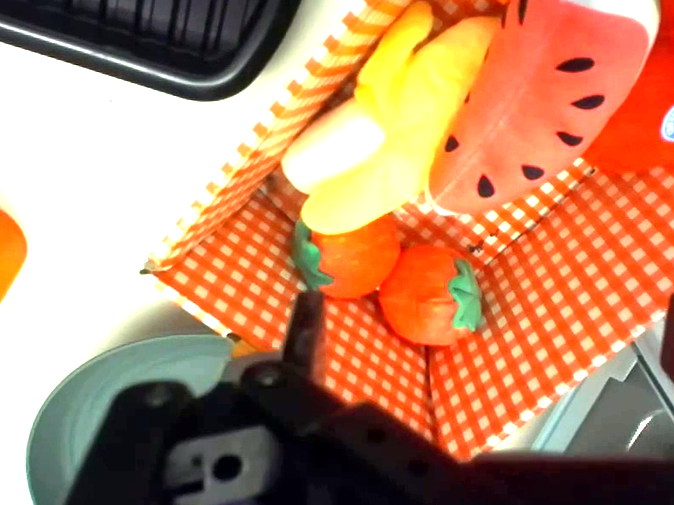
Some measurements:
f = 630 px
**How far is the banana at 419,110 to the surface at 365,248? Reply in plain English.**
The segment joining the banana at 419,110 and the surface at 365,248 has a length of 3 inches.

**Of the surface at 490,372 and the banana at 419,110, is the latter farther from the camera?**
No

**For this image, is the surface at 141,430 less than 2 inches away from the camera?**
No

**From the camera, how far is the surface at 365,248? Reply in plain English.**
Along the camera's viewing axis, the surface at 365,248 is 12 inches out.

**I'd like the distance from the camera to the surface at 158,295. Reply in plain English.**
The surface at 158,295 appears at a camera distance of 15 inches.

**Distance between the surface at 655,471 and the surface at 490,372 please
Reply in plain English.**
The direct distance between the surface at 655,471 and the surface at 490,372 works out to 9 inches.

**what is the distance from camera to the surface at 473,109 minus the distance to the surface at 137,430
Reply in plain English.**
Relative to the camera, the surface at 473,109 is deeper than the surface at 137,430 by 5 inches.

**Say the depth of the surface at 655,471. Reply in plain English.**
The distance between the lens and the surface at 655,471 is 4 inches.

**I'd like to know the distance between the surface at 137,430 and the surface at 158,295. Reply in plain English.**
The distance of the surface at 137,430 from the surface at 158,295 is about 12 inches.

